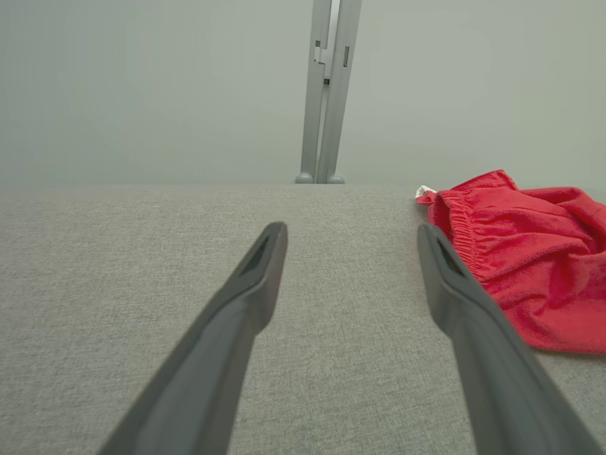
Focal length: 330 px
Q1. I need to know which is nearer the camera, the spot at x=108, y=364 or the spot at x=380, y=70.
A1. The spot at x=108, y=364.

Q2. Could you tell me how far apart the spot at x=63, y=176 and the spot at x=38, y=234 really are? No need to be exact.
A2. Roughly 45cm.

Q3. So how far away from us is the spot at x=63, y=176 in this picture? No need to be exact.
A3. Roughly 65cm.

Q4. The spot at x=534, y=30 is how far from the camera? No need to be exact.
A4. Roughly 60cm.

